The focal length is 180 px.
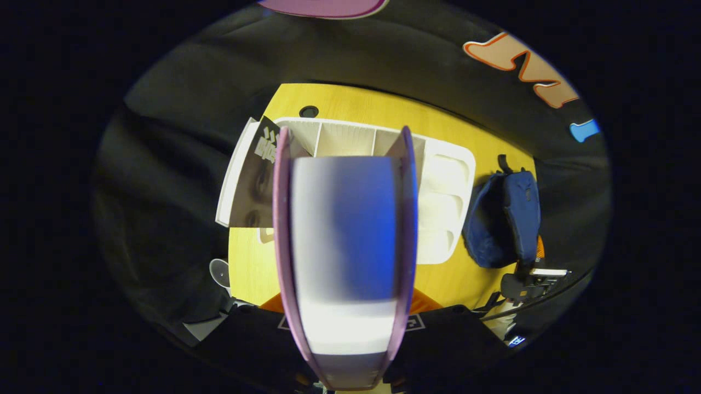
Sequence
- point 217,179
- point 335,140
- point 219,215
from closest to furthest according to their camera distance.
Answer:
point 219,215
point 335,140
point 217,179

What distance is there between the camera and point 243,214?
18.8 cm

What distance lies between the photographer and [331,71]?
0.337 metres

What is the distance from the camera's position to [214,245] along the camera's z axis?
74.7cm

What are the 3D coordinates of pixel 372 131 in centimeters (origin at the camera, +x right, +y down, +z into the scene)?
(3.3, -12.3, 24.8)

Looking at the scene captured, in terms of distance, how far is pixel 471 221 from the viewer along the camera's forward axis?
414mm

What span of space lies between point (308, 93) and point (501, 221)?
0.750m

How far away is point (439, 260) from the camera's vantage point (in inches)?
10.86

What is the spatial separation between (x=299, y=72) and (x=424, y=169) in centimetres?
44.1

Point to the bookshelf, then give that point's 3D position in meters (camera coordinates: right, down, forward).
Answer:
(446, 180), at (0.158, -0.039, 0.260)

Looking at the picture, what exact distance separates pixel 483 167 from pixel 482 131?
0.171 m

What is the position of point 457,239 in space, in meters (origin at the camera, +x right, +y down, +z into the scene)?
(0.193, 0.078, 0.270)

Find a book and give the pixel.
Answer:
(345, 246)

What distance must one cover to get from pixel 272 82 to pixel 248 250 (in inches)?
22.20

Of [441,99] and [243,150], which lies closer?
[243,150]

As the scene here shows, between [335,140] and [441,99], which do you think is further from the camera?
[441,99]

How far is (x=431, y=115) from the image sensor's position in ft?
1.494

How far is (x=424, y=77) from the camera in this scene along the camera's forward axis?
28.7cm

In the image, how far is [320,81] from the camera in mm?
410
